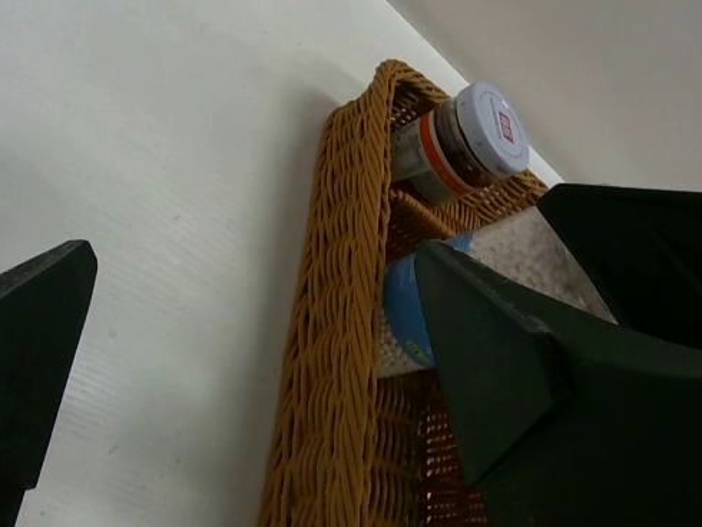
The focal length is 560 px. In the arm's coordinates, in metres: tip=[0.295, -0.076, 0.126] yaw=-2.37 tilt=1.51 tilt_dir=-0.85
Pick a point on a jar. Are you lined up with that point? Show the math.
Jar: pixel (470, 143)
Spot straight below the gripper: (71, 357)
Offset right in the picture ≈ 0.169 m
Offset up in the picture ≈ 0.137 m
Picture right, in the arm's axes = (cos(yaw), sin(yaw)) = (cos(-2.37), sin(-2.37)) = (-0.717, -0.697)
Picture up, in the arm's axes = (-sin(yaw), cos(yaw)) = (0.697, -0.717)
Move = offset right × picture right + offset up × picture up = 0.169 × (-0.717, -0.697) + 0.137 × (0.697, -0.717) = (-0.026, -0.216) m
Goal = tip + move = (0.295, -0.076) + (-0.026, -0.216) = (0.269, -0.292) m
Distance to move = √((-0.026)² + (-0.216)²) = 0.218 m
Lined up (within 0.02 m)? 0.218 ≥ 0.02, so no
